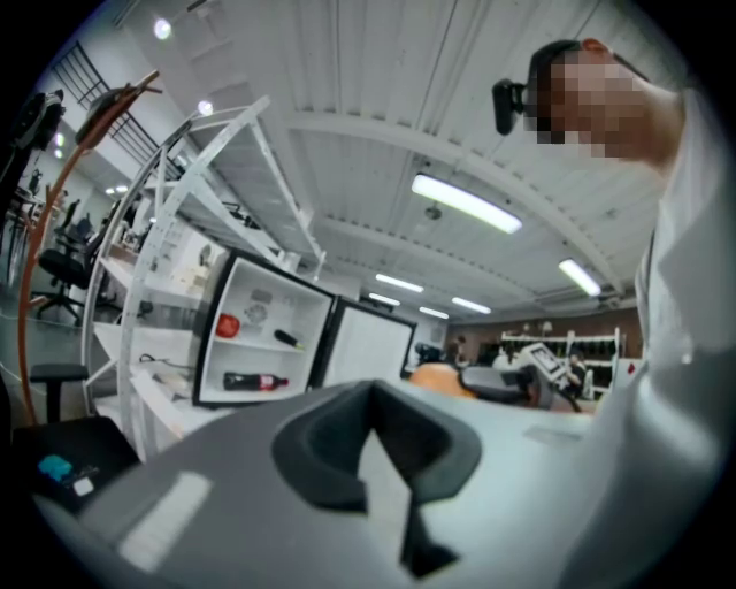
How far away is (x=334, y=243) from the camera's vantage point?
3857 mm

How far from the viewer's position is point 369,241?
330.7 centimetres

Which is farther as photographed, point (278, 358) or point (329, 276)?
point (329, 276)

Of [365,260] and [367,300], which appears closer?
[365,260]

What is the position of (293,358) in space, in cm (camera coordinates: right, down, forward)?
(-32.6, 27.1, 68.4)

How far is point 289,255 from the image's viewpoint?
2.264m

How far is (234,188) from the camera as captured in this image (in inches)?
40.18

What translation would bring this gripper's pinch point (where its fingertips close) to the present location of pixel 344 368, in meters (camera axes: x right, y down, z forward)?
(-0.109, 0.238, 0.540)

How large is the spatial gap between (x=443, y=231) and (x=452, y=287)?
2230 millimetres

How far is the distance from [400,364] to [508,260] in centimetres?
299.6

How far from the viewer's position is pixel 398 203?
2.180 m

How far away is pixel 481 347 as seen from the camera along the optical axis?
4771 mm

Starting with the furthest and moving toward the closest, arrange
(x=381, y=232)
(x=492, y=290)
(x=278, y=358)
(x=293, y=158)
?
(x=492, y=290)
(x=381, y=232)
(x=293, y=158)
(x=278, y=358)

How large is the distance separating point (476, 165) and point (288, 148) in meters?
1.824

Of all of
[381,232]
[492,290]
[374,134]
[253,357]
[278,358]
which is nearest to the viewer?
[253,357]

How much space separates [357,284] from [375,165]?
3.776m

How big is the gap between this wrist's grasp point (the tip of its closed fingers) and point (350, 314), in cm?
57.0

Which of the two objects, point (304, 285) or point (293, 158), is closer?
point (304, 285)

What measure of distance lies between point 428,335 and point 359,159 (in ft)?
16.376

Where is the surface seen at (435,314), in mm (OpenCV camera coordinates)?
(2079, 624, 5321)

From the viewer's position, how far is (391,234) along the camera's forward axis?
118.00 inches

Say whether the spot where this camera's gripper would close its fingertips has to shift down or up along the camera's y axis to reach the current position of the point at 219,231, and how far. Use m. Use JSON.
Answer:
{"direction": "up", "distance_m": 0.469}

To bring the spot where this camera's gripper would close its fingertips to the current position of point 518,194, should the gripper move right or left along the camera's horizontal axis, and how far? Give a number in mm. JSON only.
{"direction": "right", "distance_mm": 1392}

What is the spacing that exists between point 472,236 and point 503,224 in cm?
91.6

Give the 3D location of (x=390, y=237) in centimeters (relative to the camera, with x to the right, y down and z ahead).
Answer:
(36.7, -104.2, 303.3)

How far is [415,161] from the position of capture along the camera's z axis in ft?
4.902

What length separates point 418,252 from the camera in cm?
306.2
